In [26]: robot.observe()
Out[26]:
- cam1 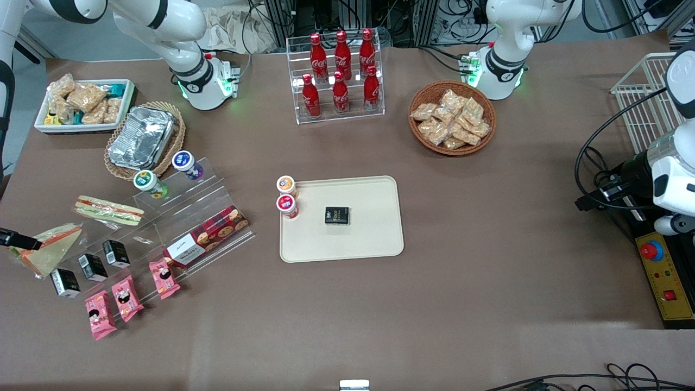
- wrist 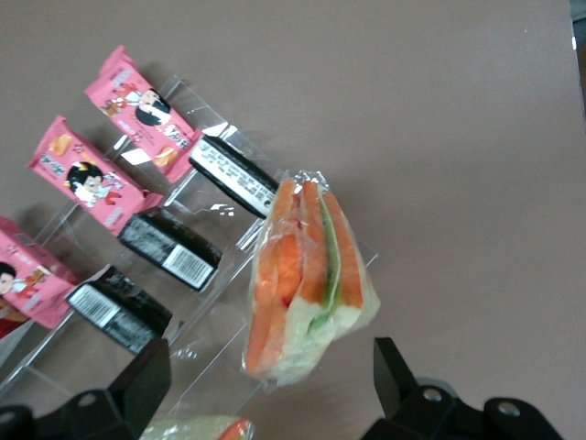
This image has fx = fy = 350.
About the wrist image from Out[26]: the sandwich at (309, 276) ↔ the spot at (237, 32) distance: 323 mm
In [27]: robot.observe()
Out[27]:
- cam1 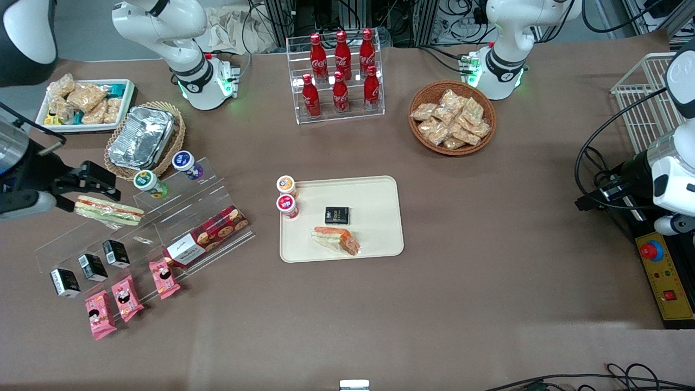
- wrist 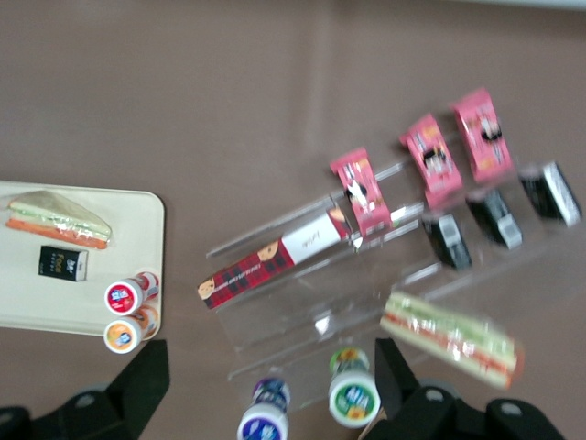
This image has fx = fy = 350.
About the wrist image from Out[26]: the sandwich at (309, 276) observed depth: 166 mm
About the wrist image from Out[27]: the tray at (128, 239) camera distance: 626 mm
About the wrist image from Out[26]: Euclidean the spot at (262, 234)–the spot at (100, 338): 322 mm
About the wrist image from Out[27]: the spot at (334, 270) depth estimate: 601 mm
